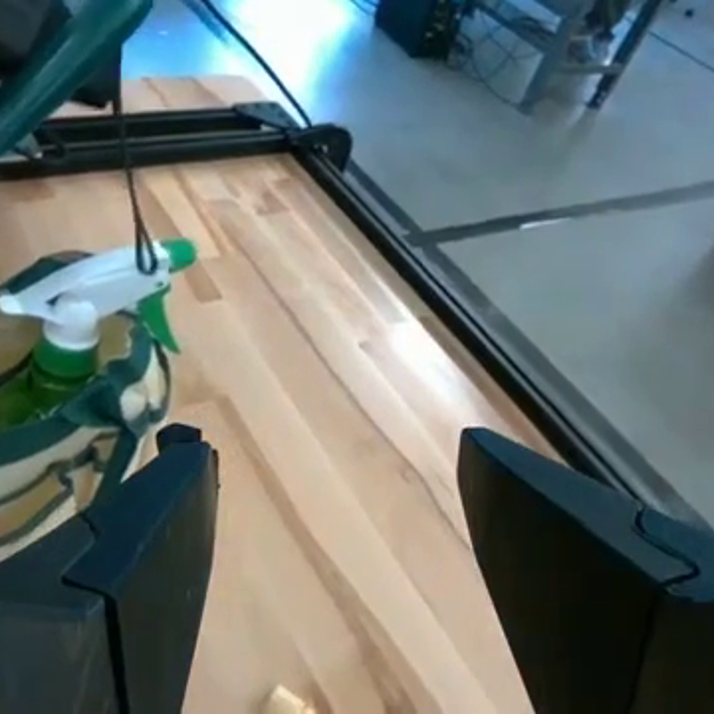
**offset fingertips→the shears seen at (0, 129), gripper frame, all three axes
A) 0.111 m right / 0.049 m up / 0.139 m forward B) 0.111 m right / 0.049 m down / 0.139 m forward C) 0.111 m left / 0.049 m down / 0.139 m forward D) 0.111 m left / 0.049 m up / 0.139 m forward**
D

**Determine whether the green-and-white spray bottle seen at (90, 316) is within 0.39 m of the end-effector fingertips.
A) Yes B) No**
A

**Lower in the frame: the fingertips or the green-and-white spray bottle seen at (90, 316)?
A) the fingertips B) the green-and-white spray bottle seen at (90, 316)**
A

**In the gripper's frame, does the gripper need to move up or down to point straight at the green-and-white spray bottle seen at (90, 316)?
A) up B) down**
B

